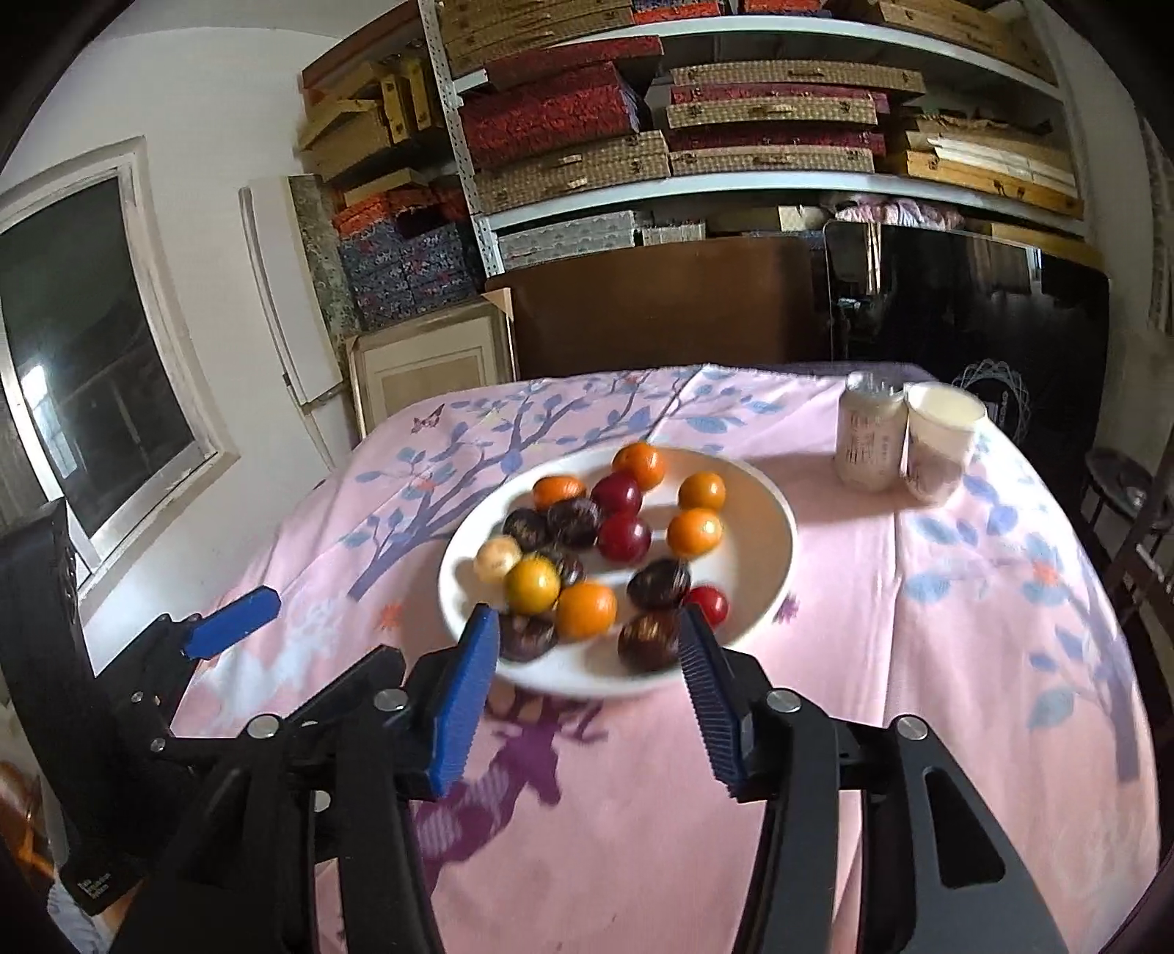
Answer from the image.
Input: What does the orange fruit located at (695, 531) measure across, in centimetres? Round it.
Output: About 4 centimetres
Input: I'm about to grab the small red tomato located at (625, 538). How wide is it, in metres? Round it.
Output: About 0.04 metres
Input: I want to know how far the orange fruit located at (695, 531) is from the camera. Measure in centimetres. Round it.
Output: About 31 centimetres
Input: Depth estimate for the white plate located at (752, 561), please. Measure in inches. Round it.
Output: About 12 inches
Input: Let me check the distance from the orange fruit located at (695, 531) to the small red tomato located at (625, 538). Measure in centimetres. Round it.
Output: About 5 centimetres
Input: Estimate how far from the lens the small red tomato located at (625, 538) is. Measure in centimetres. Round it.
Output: About 31 centimetres
